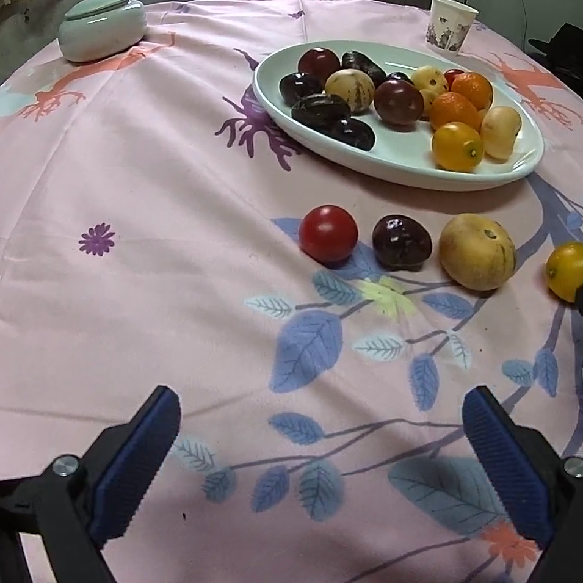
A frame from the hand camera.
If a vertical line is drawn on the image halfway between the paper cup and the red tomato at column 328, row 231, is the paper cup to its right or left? right
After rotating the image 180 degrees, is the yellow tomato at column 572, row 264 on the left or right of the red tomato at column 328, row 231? left
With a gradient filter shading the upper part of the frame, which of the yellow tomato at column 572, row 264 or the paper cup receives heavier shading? the paper cup
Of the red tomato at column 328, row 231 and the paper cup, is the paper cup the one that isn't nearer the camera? yes
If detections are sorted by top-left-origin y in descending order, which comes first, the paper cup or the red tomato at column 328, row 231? the red tomato
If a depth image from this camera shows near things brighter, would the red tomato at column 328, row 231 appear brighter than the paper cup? yes
